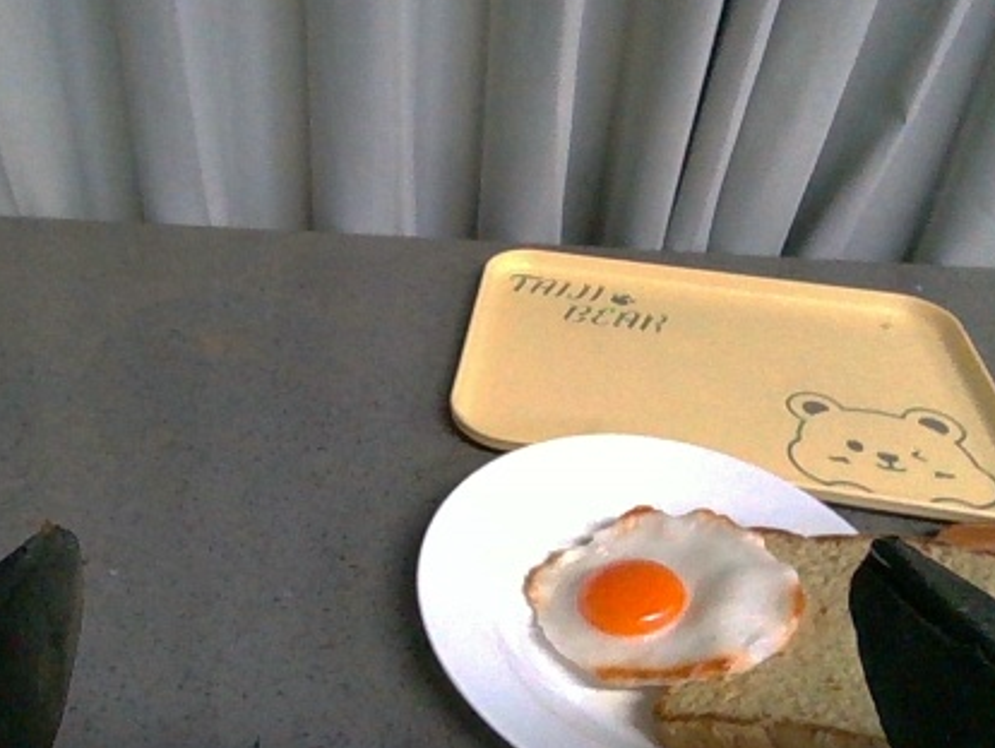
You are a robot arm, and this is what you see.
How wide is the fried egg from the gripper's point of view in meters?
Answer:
0.105 meters
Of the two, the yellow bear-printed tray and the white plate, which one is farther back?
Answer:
the yellow bear-printed tray
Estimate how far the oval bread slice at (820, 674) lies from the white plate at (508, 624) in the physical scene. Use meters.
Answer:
0.120 meters
